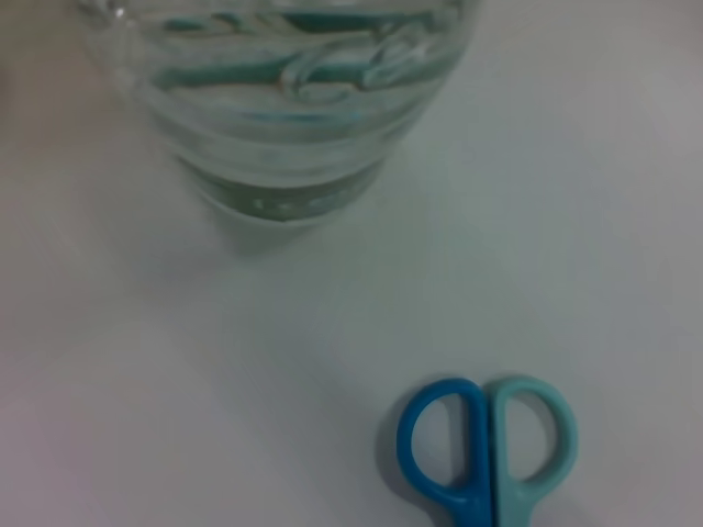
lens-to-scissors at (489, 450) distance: 7.8 in
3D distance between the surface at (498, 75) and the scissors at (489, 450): 4.4 in
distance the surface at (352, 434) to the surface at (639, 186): 4.5 in
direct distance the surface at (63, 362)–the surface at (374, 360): 3.5 in
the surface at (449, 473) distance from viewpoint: 7.8 in
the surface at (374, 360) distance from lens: 7.8 in
